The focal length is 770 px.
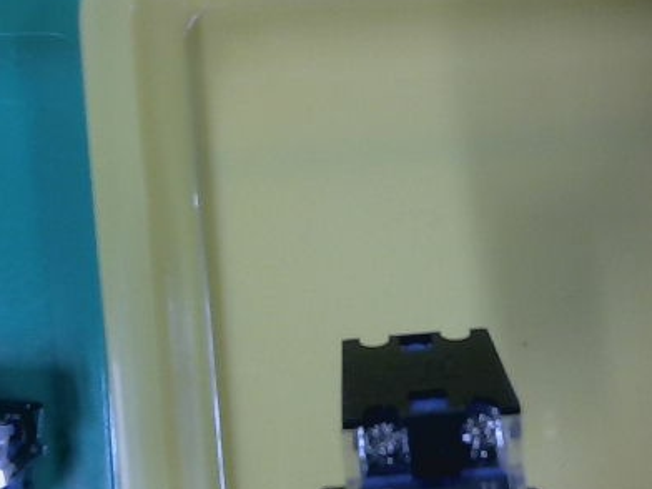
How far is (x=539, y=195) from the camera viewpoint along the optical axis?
9.63 inches

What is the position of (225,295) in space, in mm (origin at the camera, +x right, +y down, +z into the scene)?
(-31, 16, 244)

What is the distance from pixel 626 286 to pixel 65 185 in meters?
0.18

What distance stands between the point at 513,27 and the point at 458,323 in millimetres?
95

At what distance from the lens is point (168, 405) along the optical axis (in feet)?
0.72

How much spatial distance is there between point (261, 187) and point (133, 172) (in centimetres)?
4.4

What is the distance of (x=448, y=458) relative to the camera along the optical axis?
0.13 m

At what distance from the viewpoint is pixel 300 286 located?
9.63 inches

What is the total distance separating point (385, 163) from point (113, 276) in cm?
8.9

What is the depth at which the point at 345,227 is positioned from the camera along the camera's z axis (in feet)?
0.80

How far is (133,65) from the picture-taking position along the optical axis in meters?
0.21

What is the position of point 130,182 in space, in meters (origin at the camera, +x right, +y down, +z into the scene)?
(-0.053, -0.017, 0.213)

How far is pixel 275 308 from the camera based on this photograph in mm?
245

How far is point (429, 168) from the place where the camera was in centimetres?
24.4

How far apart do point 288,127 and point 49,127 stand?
73 millimetres

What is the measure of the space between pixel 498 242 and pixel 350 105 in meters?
0.06

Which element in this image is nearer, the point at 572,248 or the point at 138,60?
the point at 138,60

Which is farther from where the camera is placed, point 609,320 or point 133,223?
point 609,320

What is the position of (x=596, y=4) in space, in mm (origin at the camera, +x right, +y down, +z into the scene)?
(86, -76, 242)

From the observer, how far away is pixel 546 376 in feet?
0.81
